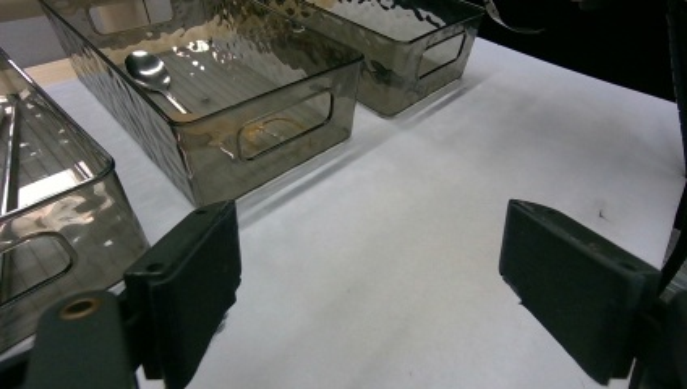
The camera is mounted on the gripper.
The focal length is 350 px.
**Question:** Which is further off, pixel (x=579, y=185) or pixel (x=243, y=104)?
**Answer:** Pixel (x=579, y=185).

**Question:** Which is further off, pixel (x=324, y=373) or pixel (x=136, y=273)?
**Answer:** Pixel (x=324, y=373).

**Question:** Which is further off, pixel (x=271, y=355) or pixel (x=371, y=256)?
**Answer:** Pixel (x=371, y=256).

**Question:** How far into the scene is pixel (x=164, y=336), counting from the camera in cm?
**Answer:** 6.4 centimeters.

